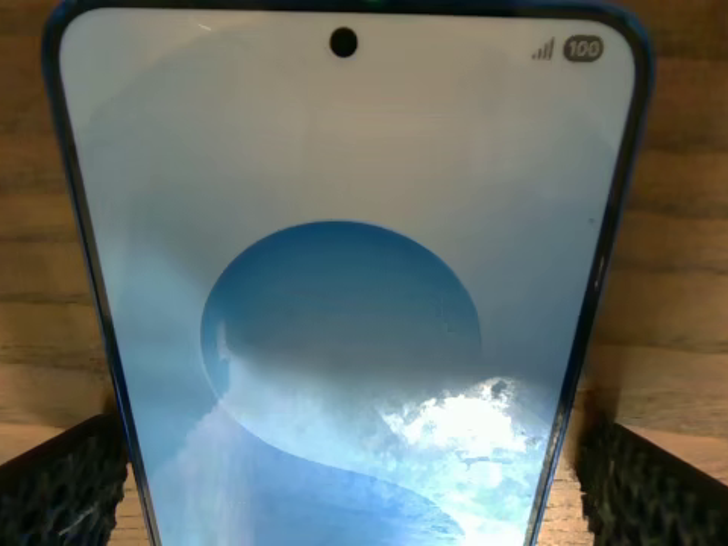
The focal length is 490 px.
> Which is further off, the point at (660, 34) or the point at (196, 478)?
The point at (196, 478) is more distant.
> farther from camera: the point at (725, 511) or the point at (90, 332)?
I think the point at (90, 332).
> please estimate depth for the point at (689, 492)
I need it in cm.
7.0 cm.
